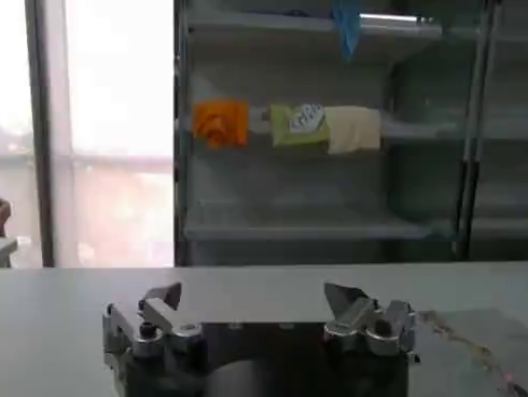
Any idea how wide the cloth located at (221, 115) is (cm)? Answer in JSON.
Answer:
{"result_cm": 17.7}
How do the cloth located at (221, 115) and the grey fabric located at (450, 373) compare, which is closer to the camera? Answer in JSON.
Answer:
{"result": "grey fabric"}
